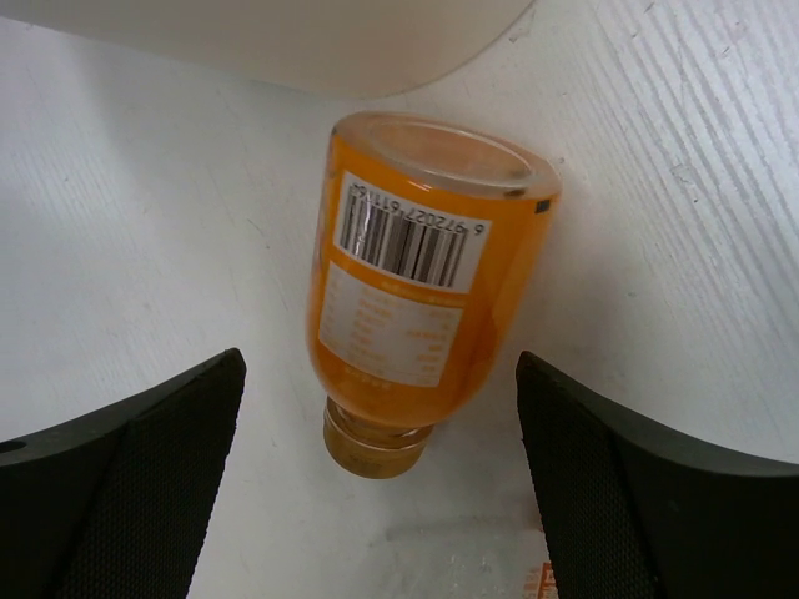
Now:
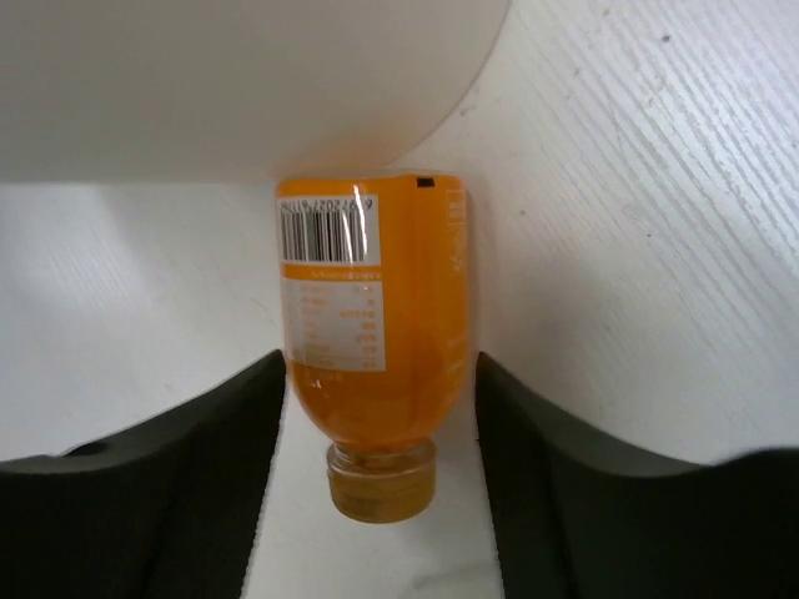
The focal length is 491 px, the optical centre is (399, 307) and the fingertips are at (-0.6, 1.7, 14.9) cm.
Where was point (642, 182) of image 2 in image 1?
[698, 141]
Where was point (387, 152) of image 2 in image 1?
[421, 77]
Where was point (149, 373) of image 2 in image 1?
[126, 292]
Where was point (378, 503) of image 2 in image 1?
[380, 467]
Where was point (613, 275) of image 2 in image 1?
[649, 240]
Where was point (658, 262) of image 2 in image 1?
[700, 231]
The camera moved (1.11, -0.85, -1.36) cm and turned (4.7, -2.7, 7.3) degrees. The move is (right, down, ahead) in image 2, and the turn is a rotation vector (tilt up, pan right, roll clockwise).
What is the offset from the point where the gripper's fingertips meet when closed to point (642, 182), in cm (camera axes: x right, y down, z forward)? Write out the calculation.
In image 1: (698, 141)
Lens distortion: small
With the camera's turn undone = (698, 141) rotated by (-4.7, 2.7, -7.3) degrees = (700, 143)
Parallax in x = 700 - 642 = 58 px
Pixels from centre = 700 - 399 = 301 px
Depth = (focal length * move right - pixels from centre * move ahead) / parallax = (491 * 1.11 - 301 * (-1.36)) / 58 = (545.01 - (-409.36)) / 58 = 954.37 / 58 = 16.5 cm
Right of the camera = (x - centre x) * depth / focal length = (642 - 399) * 16.5 / 491 = 8.2 cm
Down from the camera = (y - centre y) * depth / focal length = (182 - 307) * 16.5 / 491 = -4.2 cm
From the fingertips = (right, down, depth) - fingertips = (8.2, -4.2, 16.5) - (-0.6, 1.7, 14.9) = (8.8, -5.9, 1.6) cm
Would the fingertips close on that exact spot? no
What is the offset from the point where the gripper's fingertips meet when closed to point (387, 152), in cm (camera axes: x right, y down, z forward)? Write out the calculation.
In image 1: (421, 77)
Lens distortion: small
With the camera's turn undone = (421, 77) rotated by (-4.7, 2.7, -7.3) degrees = (417, 122)
Parallax in x = 417 - 387 = 30 px
Pixels from centre = 417 - 399 = 18 px
Depth = (focal length * move right - pixels from centre * move ahead) / parallax = (491 * 1.11 - 18 * (-1.36)) / 30 = (545.01 - (-24.48)) / 30 = 569.49 / 30 = 19.0 cm
Right of the camera = (x - centre x) * depth / focal length = (387 - 399) * 19.0 / 491 = -0.5 cm
Down from the camera = (y - centre y) * depth / focal length = (152 - 307) * 19.0 / 491 = -6.0 cm
From the fingertips = (right, down, depth) - fingertips = (-0.5, -6.0, 19.0) - (-0.6, 1.7, 14.9) = (0.1, -7.7, 4.1) cm
Would the fingertips close on that exact spot? no
